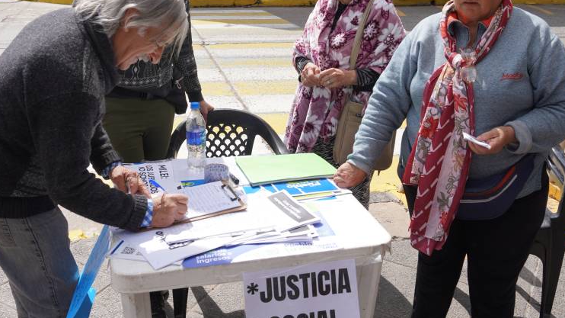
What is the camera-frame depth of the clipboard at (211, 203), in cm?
233.8
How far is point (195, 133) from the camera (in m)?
2.85
